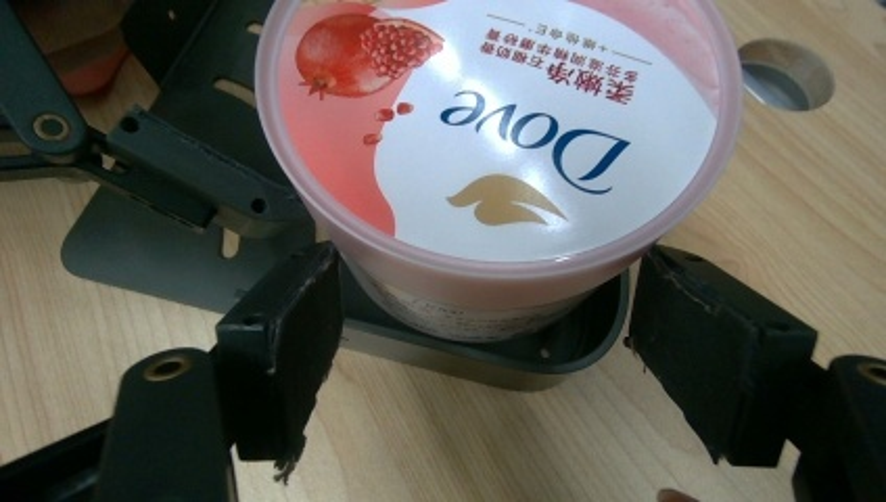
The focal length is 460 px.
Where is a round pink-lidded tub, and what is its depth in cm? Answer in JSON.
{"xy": [502, 132], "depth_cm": 7.3}
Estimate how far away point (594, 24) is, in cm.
7.8
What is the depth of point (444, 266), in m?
0.067
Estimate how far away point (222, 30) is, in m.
0.243
